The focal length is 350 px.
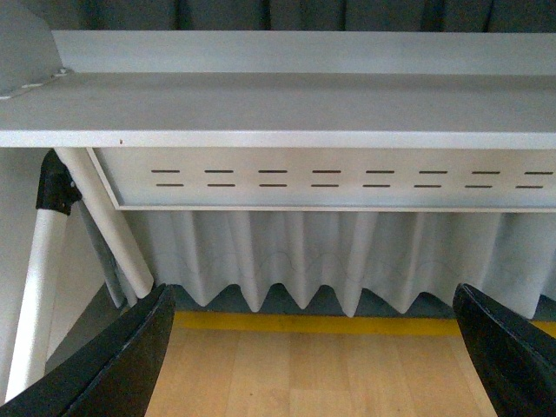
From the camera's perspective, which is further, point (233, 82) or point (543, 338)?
point (233, 82)

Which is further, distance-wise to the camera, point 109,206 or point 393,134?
point 109,206

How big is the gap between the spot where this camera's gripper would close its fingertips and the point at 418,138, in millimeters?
314

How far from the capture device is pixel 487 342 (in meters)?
0.084

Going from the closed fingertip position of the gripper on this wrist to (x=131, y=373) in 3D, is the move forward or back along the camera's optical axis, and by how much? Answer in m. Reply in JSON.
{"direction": "back", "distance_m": 0.025}

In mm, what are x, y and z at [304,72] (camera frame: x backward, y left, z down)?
(-554, -43, -226)

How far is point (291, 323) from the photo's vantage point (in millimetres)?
827

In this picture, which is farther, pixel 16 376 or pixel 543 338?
pixel 16 376

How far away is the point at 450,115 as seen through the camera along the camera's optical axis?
404mm

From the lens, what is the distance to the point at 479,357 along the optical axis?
0.087 metres

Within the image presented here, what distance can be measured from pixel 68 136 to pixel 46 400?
0.371m

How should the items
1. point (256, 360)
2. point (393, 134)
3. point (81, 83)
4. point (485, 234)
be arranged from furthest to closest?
point (256, 360), point (485, 234), point (81, 83), point (393, 134)

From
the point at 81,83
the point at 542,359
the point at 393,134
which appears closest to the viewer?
the point at 542,359

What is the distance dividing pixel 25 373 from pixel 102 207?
0.244 m

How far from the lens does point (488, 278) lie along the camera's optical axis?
0.732 meters

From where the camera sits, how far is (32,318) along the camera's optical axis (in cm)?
44.2

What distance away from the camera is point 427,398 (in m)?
0.665

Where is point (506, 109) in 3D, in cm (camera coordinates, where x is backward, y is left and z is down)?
(-42.7, -28.4, -13.0)

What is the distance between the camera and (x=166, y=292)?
9.5 cm

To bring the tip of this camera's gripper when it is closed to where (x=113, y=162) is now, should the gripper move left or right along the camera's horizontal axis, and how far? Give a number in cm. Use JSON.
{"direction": "left", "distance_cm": 24.0}

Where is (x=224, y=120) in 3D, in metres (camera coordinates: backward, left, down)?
(-0.384, 0.059, -0.103)

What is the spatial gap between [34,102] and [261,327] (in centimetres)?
62.1

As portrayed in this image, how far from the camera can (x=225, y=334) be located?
0.800 m

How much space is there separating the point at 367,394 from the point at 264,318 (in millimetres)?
284

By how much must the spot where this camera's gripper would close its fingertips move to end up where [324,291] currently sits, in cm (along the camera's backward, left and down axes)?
(-73.3, -10.4, 16.6)

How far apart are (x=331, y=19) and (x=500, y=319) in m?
0.555

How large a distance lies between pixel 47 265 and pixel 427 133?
0.515 metres
